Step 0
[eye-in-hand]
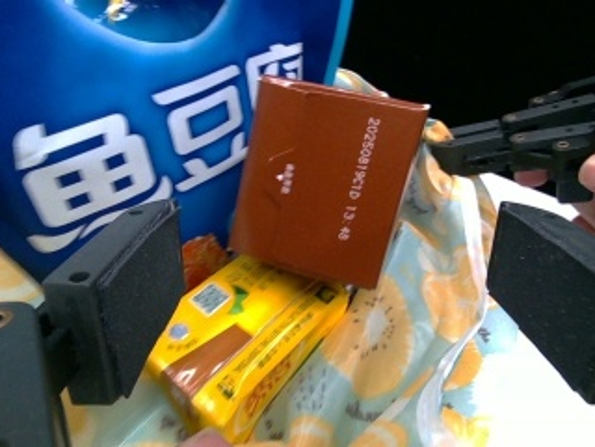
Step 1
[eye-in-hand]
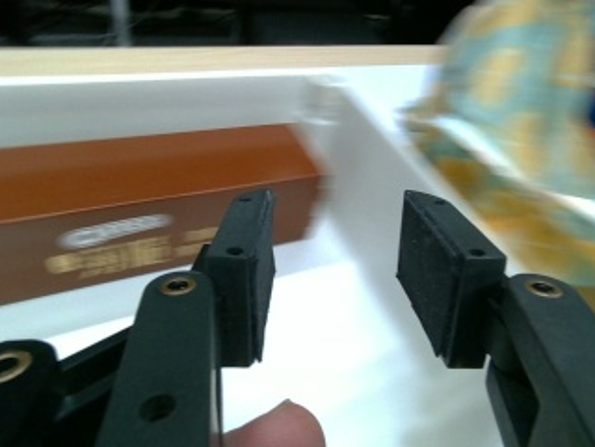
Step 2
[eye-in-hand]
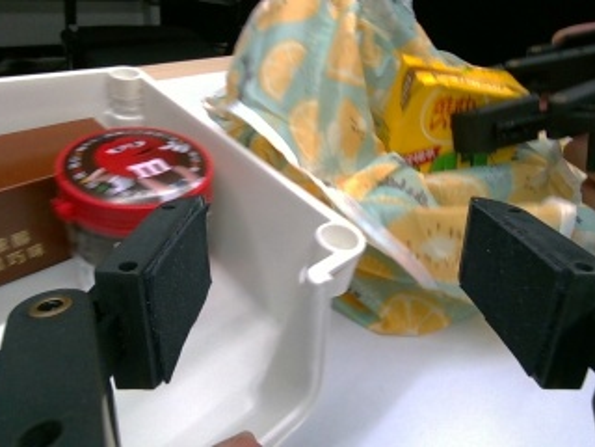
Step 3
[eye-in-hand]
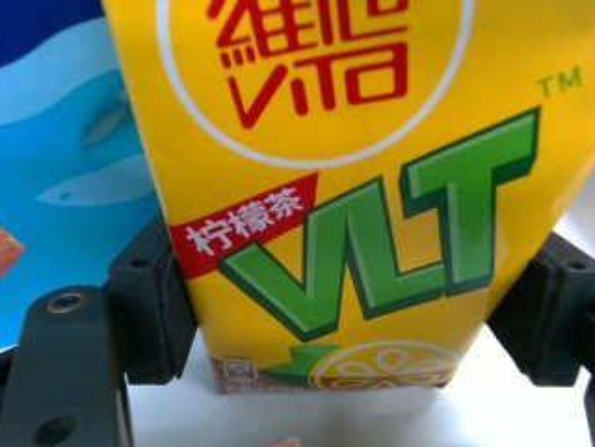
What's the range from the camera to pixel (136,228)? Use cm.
about 9.8 cm
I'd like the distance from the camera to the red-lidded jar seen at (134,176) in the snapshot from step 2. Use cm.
about 16.9 cm
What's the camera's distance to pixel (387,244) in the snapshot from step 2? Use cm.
about 17.8 cm
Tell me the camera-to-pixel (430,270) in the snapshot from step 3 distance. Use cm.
about 6.8 cm
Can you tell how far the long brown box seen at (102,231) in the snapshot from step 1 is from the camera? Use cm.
about 18.1 cm
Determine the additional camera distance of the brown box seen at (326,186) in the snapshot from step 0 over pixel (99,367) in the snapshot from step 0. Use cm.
about 5.4 cm
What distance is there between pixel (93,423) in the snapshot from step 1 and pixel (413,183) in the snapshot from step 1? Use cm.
about 16.5 cm
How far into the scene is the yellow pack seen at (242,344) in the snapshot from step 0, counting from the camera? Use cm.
about 12.3 cm
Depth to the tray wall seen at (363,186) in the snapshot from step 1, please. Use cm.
about 22.9 cm
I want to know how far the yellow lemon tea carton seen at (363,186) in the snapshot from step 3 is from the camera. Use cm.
about 5.6 cm
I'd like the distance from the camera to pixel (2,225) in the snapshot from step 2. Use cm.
about 18.9 cm
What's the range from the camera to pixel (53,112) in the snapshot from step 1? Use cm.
about 18.9 cm
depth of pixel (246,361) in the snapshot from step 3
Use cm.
about 8.8 cm
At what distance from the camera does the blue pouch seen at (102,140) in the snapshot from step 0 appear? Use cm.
about 11.6 cm
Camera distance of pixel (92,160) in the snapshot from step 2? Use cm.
about 17.3 cm
